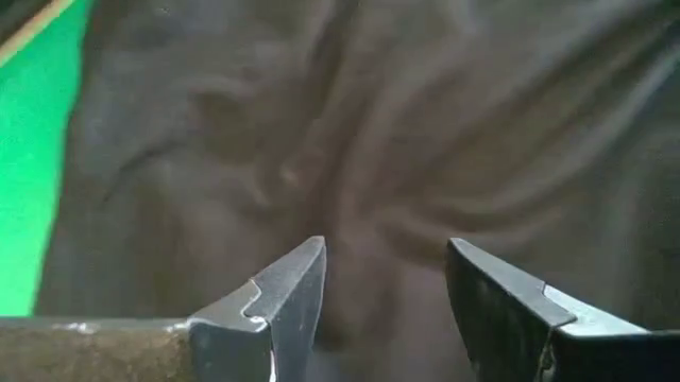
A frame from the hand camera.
The camera is separated from point <482, 66> by 7.0 inches.
The camera is separated from point <497, 114> by 6.8 inches.
The camera is separated from point <153, 58> by 6.5 inches.
The camera is separated from point <355, 106> by 6.6 inches.
